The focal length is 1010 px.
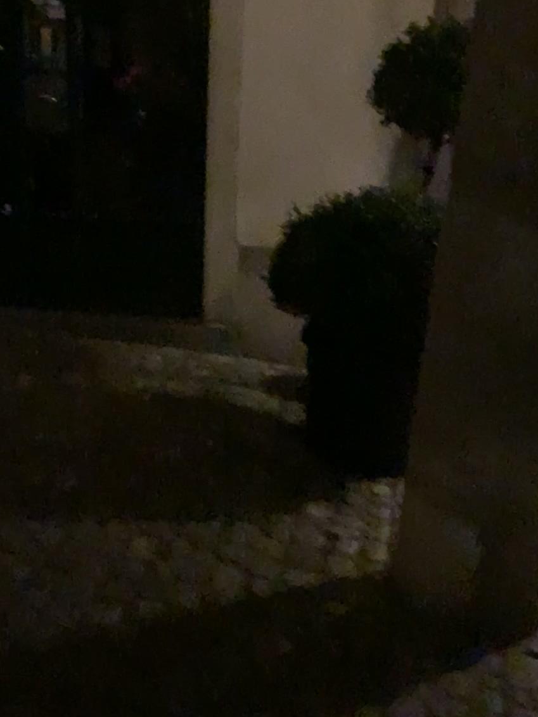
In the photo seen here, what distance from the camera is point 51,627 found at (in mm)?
2509

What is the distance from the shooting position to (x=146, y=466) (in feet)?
11.5

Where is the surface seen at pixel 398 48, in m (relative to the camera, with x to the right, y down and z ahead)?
(0.49, -1.17, 3.92)

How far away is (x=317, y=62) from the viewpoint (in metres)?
4.35

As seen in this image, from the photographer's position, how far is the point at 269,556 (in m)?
3.00

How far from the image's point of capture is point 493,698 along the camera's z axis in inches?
95.8

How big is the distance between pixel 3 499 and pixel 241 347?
5.92 feet

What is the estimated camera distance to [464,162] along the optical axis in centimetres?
242

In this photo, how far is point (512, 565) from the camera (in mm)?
2601

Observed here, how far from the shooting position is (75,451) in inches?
141

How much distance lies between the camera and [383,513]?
11.0ft

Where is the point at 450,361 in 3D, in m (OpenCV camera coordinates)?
(0.45, 0.01, 2.55)

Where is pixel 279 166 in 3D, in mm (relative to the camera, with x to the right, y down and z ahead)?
(42, -842, 4499)
